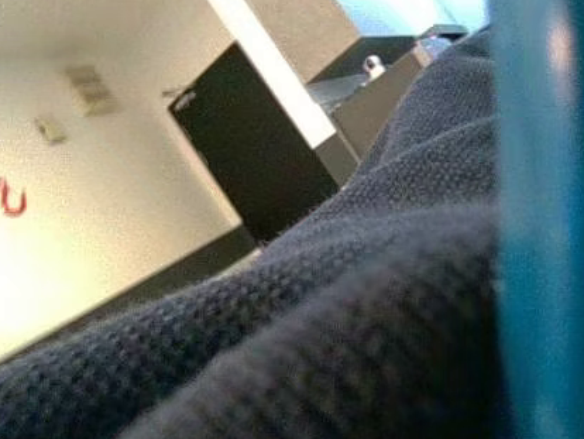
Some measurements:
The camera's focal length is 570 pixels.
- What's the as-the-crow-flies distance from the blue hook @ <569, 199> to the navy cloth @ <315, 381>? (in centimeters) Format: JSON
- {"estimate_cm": 3.5}
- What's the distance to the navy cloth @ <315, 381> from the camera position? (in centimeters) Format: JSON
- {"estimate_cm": 6.2}
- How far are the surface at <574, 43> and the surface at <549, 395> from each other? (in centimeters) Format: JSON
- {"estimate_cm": 4.0}
